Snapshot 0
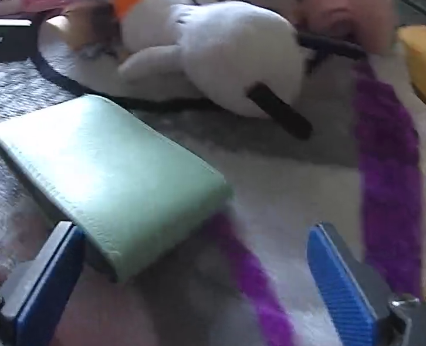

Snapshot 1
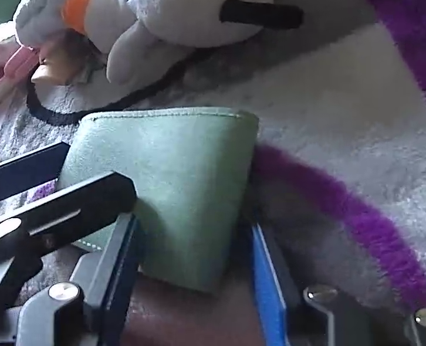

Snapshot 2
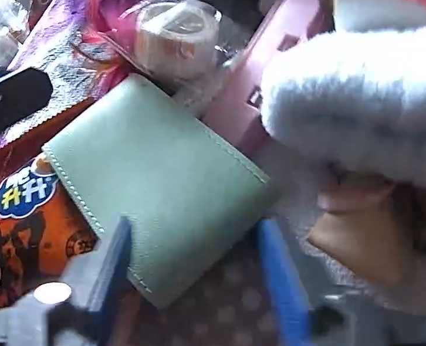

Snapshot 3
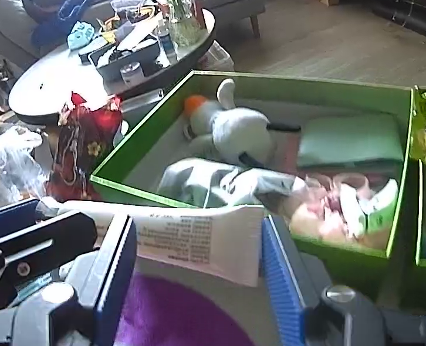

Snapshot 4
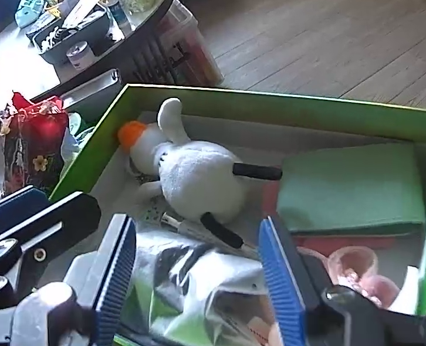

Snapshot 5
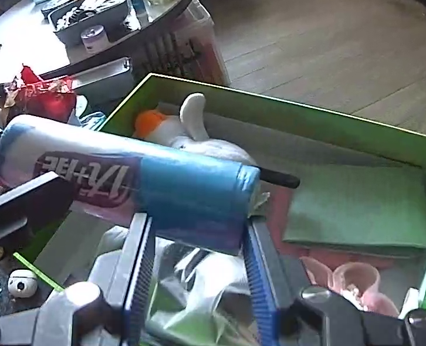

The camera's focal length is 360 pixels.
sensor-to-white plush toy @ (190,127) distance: 29.3 centimeters
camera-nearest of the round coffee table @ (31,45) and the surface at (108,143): the surface at (108,143)
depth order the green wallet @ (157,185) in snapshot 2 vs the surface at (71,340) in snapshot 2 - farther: the green wallet @ (157,185) in snapshot 2
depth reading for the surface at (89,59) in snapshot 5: 71.7 centimeters
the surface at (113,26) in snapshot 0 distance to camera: 24.0 centimeters
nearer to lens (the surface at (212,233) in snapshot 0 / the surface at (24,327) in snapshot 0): the surface at (24,327) in snapshot 0
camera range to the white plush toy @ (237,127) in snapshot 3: 37.0 centimeters
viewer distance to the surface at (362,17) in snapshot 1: 14.4 centimeters
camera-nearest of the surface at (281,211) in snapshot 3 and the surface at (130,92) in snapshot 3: the surface at (281,211) in snapshot 3
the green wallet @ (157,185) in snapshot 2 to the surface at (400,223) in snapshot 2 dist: 9.3 centimeters
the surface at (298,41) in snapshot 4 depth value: 124.4 centimeters
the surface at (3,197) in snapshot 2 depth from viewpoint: 16.5 centimeters
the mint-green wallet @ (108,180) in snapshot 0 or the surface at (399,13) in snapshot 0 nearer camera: the mint-green wallet @ (108,180) in snapshot 0
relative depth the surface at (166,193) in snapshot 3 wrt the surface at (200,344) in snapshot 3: 8.1 centimeters
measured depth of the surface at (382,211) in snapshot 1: 10.5 centimeters
